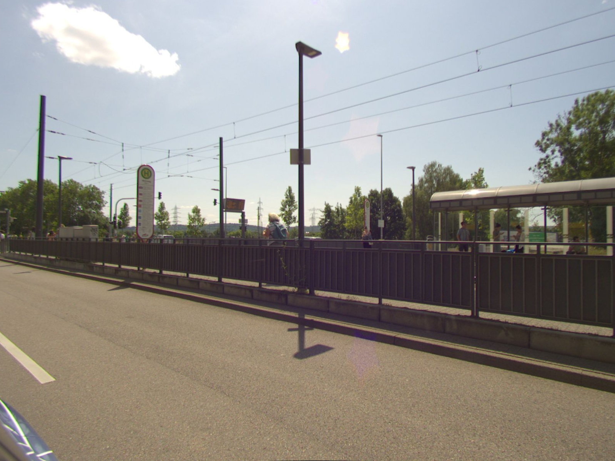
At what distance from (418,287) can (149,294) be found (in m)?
6.88

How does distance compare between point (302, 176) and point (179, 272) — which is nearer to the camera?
point (302, 176)

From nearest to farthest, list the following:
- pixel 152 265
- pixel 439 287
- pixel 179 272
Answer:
1. pixel 439 287
2. pixel 179 272
3. pixel 152 265

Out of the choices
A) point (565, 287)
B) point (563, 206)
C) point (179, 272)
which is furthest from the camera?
point (563, 206)

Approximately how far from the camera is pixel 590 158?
127ft

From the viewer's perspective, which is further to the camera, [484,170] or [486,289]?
[484,170]

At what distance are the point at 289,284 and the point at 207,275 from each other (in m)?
2.65

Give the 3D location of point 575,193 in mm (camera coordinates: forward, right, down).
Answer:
(13094, 9331, -1260)

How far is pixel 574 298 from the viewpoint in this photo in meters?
4.06

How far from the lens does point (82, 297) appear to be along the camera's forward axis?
951 cm

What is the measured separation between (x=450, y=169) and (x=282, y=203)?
99.8 feet

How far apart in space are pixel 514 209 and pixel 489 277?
520 inches

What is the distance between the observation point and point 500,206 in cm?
1476

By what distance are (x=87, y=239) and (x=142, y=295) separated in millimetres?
6683

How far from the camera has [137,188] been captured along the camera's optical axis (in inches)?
467

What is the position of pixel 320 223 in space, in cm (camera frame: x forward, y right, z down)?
(7881, 277, -133)

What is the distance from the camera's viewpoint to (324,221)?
259 feet

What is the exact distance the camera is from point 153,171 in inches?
480

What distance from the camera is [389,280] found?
18.6 feet

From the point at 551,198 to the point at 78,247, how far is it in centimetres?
1800

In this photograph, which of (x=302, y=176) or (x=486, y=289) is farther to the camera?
(x=302, y=176)

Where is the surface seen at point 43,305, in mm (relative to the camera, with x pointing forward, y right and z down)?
(8490, -5732, 1596)

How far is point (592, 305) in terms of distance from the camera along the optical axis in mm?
4019
